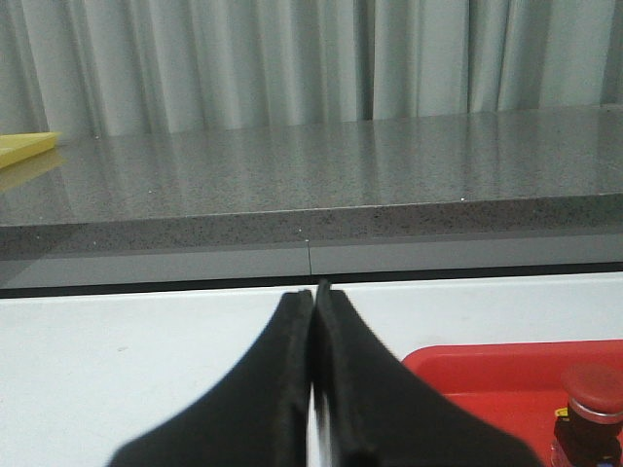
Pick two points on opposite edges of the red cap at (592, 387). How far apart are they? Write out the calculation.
Physical size ≈ 3.3 cm
Edge pixels: (592, 363), (592, 420)
Apparent size = 420 - 363 = 57 px
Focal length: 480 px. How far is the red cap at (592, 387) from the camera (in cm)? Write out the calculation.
Distance from the camera = focal length · physical size / apparent size = 480 · 3.3 / 57 = 27.8 cm
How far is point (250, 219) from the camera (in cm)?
55.0
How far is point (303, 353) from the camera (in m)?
0.089
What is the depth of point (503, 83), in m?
1.075
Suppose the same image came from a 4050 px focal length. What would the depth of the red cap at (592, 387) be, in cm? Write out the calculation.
Distance from the camera = focal length · physical size / apparent size = 4050 · 3.3 / 57 = 234.5 cm
